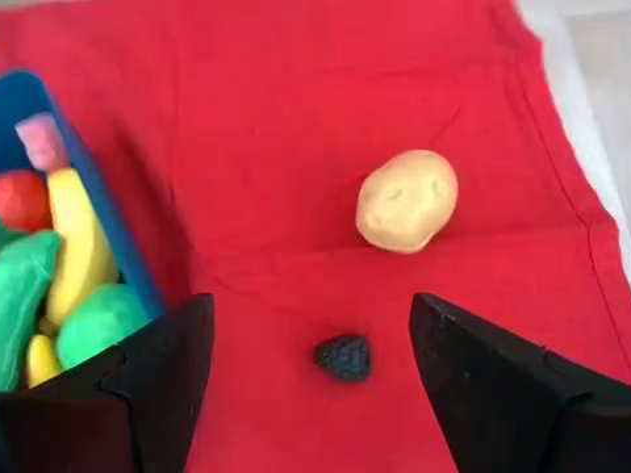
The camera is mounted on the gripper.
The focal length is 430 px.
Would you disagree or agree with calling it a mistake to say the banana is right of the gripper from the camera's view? Agree.
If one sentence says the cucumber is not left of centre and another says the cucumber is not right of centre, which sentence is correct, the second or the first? The second.
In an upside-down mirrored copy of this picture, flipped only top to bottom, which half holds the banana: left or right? Left.
